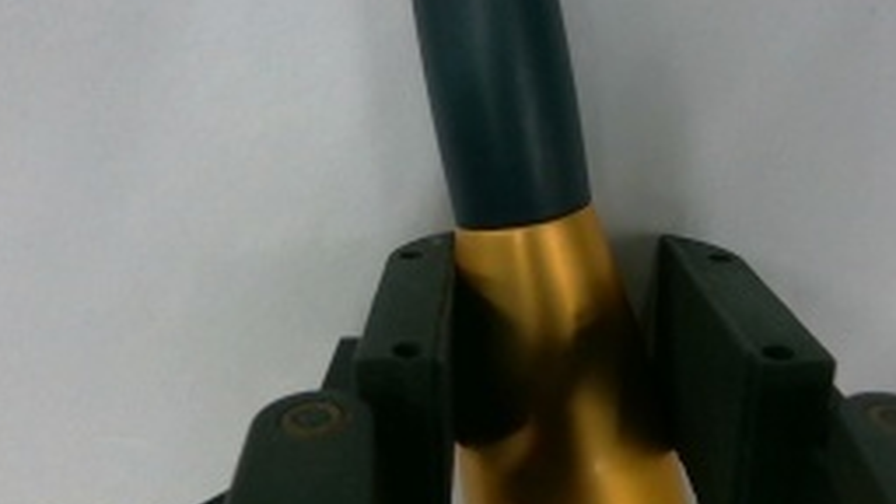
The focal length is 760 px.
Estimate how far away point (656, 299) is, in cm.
9.6
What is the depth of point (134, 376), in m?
0.11
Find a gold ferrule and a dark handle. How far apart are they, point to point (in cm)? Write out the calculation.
Gold ferrule: pixel (551, 421), depth ≈ 7.9 cm
Dark handle: pixel (491, 36), depth ≈ 7.5 cm
Offset across the image ≈ 3.9 cm
Depth offset = 7.9 - 7.5 = 0.4 cm
Total distance = √(offset across the image² + depth offset²) = √(3.9² + 0.4²) = 3.9 cm
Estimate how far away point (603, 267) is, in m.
0.08
